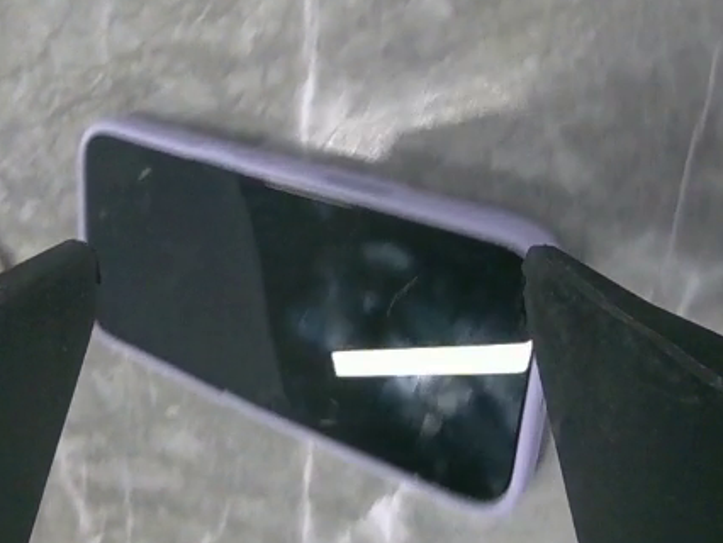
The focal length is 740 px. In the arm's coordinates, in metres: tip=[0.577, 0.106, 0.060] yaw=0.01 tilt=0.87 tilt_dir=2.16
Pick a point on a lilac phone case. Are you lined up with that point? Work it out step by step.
Lilac phone case: pixel (330, 184)
Spot straight below the gripper: (392, 220)
Gap right in the picture ≈ -0.019 m
Gap up in the picture ≈ 0.007 m
Picture right, in the arm's axes = (cos(yaw), sin(yaw)) = (cos(0.01), sin(0.01)) = (1.000, 0.010)
Picture up, in the arm's axes = (-sin(yaw), cos(yaw)) = (-0.010, 1.000)
Move = gap right × picture right + gap up × picture up = -0.019 × (1.000, 0.010) + 0.007 × (-0.010, 1.000) = (-0.019, 0.007) m
Target = tip + move = (0.577, 0.106) + (-0.019, 0.007) = (0.558, 0.113) m
Distance to move = √((-0.019)² + 0.007²) = 0.02025 m
Lined up (within 0.02 m)? 0.02025 ≥ 0.02, so no
